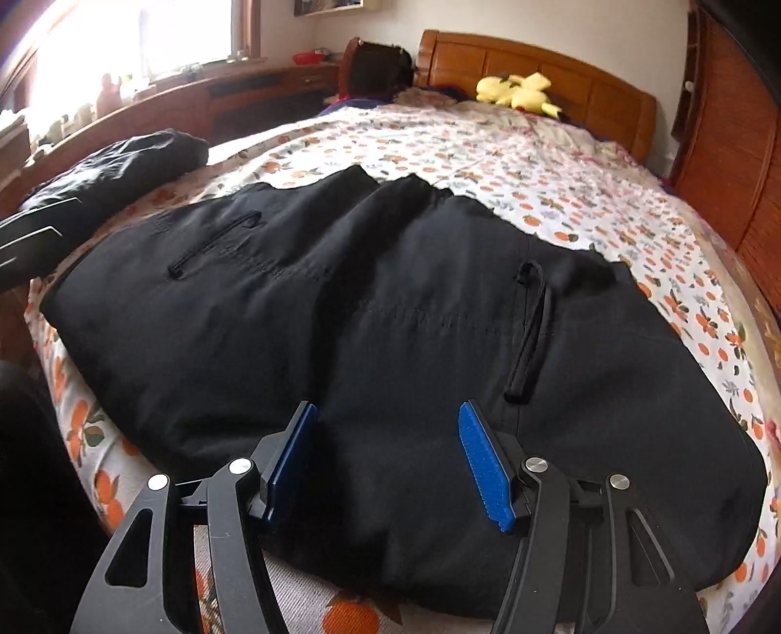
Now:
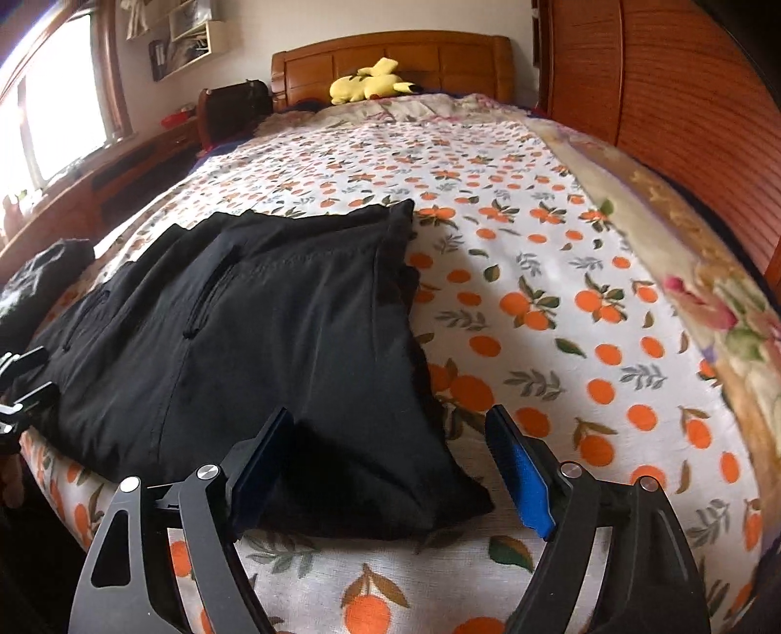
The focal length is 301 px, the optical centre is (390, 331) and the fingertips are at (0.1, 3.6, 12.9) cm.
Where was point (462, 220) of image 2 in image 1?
[659, 306]
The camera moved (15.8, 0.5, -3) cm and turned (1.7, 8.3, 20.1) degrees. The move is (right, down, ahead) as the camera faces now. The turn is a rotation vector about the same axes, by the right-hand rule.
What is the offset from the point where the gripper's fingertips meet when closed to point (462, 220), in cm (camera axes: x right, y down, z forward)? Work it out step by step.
In image 1: (659, 306)
Lens distortion: too large to triangulate
Estimated depth ≈ 31.1 cm
Right of the camera ≈ 8.0 cm
Down from the camera ≈ -12.4 cm
From the fingertips = (right, down, depth) − fingertips = (8.0, -12.4, 31.1) − (0.1, 3.6, 12.9) = (7.9, -16.0, 18.2) cm
Would the fingertips close on that exact spot? no
